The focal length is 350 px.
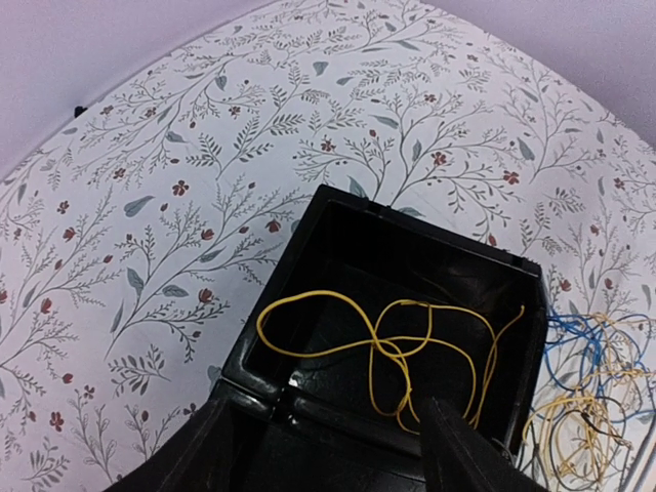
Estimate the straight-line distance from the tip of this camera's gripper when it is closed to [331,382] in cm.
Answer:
13.4

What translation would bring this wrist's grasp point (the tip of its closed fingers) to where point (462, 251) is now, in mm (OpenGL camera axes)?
(77, 46, -92)

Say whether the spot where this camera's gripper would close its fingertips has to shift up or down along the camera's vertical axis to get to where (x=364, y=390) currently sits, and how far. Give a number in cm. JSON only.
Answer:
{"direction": "down", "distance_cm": 4.7}

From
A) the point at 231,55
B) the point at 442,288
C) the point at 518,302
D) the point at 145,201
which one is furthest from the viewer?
the point at 231,55

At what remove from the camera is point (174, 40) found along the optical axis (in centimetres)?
43.3

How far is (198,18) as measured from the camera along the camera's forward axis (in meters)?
0.436

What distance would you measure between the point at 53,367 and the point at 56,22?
0.392 metres

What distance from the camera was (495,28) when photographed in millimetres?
471

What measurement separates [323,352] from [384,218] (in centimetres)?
10.2

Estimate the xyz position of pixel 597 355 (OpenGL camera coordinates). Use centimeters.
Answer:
(22.9, -9.6, -22.2)

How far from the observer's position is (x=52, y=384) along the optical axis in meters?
0.215

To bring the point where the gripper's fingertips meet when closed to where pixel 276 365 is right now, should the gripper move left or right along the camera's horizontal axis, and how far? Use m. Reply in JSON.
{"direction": "left", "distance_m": 0.027}

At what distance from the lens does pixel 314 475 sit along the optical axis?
0.633ft

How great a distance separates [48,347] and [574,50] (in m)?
0.760

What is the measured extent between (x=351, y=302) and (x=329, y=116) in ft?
0.659

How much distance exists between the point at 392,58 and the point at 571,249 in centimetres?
30.0

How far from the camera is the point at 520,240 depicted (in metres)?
0.272

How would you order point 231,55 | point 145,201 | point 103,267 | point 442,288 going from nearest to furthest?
1. point 442,288
2. point 103,267
3. point 145,201
4. point 231,55

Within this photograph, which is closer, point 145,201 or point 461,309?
point 461,309

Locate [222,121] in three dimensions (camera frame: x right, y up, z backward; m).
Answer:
(-0.106, 0.125, -0.339)

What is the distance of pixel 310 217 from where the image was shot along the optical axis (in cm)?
19.2

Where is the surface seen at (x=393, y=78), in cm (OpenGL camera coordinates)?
(7.9, 18.8, -36.9)

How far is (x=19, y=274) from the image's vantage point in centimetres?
26.1

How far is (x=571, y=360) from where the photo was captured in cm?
22.3

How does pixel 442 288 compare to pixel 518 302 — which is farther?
pixel 442 288

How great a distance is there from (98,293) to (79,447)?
131 mm

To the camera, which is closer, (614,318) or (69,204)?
(614,318)
